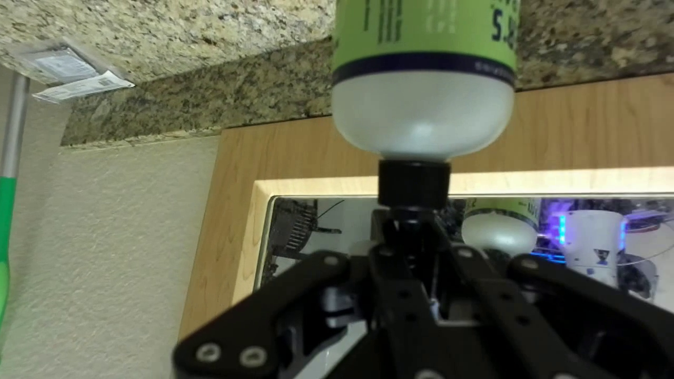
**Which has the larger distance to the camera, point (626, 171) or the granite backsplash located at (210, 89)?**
The granite backsplash located at (210, 89).

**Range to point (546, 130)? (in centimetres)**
23.7 centimetres.

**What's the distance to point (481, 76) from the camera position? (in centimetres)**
11.8 centimetres.

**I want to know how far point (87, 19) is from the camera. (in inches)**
14.4 inches.

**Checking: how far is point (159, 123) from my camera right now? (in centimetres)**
43.5 centimetres.

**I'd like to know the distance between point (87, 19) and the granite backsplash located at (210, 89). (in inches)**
4.9 inches.

